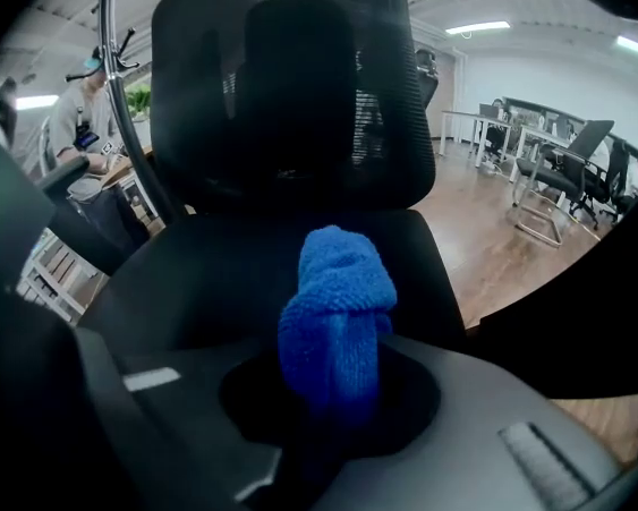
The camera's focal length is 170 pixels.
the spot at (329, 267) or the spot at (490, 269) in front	the spot at (329, 267)
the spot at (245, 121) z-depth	175mm
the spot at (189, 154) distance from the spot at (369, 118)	276mm
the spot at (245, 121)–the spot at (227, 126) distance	30mm
